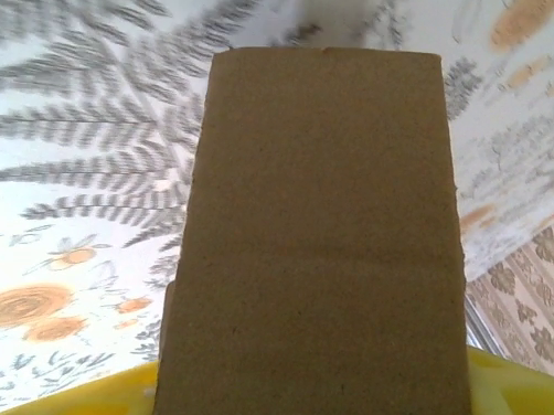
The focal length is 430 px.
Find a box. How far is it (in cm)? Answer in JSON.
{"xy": [313, 360], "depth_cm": 7.2}
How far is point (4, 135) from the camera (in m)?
0.104
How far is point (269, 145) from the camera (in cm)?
8.4
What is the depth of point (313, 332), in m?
0.073
